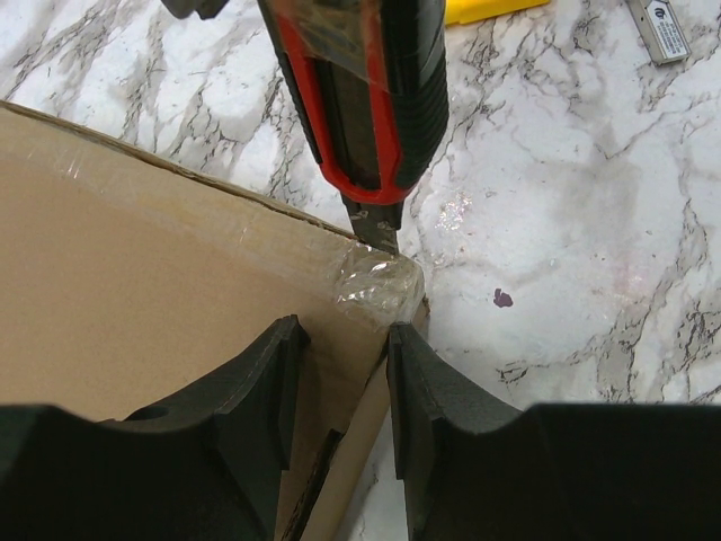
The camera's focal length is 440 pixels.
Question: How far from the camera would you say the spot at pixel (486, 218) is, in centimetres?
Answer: About 22 cm.

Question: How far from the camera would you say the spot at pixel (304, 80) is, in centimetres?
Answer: About 8 cm.

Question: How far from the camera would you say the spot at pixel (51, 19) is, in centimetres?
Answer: About 32 cm.

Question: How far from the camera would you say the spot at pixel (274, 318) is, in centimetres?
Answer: About 15 cm.

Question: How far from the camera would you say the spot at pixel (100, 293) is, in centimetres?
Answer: About 17 cm.

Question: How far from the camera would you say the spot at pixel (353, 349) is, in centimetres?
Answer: About 14 cm.

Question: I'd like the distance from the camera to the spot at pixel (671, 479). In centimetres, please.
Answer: Depth: 3 cm.

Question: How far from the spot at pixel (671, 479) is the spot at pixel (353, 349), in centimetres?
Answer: Somewhere around 11 cm.

